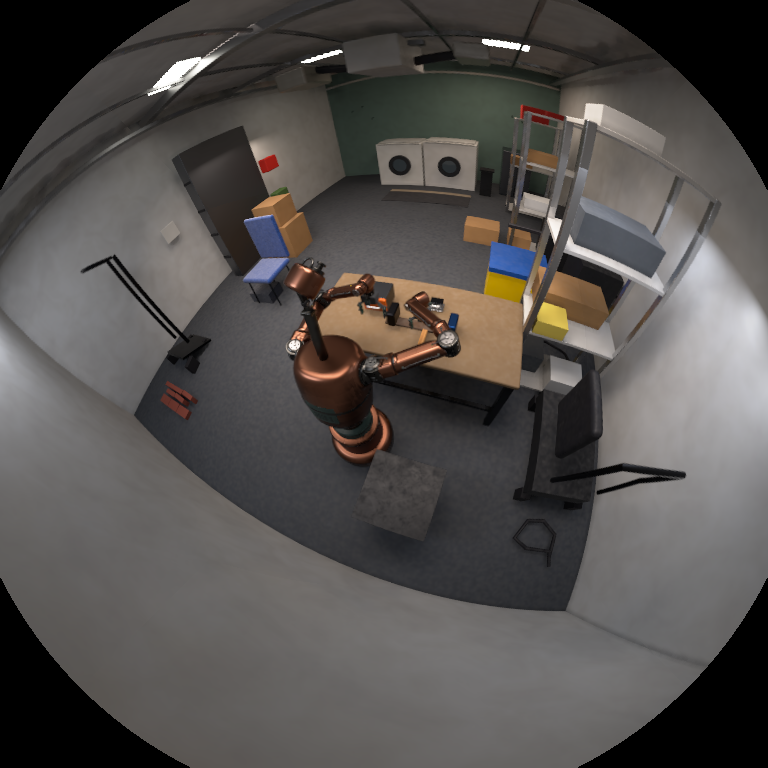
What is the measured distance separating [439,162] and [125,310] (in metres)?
6.76

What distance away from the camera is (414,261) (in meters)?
3.41

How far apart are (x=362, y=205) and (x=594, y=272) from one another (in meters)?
4.79

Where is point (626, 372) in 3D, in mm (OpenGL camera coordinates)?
(2217, 105, -1631)

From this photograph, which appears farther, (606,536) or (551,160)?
(551,160)

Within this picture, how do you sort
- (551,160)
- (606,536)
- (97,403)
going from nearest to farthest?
(606,536) < (97,403) < (551,160)

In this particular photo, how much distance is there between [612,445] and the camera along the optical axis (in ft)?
5.37

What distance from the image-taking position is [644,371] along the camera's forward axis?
1355 mm

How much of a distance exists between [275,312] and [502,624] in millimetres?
4045

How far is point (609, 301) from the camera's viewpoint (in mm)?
1909

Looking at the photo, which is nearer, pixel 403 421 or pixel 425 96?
pixel 403 421

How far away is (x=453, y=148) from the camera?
3952 mm

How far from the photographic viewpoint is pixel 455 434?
217.2cm

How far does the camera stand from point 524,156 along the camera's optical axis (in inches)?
77.06

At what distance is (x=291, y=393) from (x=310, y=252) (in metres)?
2.71

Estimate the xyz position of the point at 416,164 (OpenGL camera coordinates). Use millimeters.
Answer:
(779, 5258, -4609)

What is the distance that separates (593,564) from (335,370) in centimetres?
245.6

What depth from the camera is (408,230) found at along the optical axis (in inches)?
153.41

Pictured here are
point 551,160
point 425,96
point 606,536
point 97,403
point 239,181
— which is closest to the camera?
point 606,536

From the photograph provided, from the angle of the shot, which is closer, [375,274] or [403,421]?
[403,421]

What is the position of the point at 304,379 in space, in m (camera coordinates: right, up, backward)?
(-0.376, 0.021, -1.185)

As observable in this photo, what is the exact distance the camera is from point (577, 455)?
1.57 metres

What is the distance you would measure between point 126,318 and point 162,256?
3.625 feet
